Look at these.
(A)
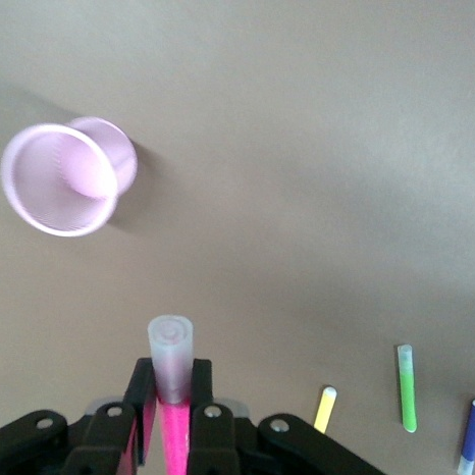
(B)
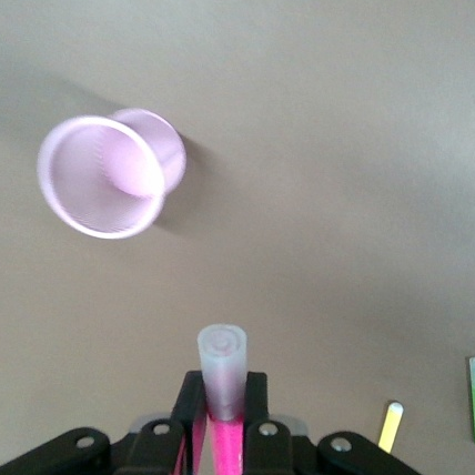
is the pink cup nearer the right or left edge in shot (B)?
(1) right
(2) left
(2) left
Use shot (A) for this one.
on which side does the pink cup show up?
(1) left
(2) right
(1) left
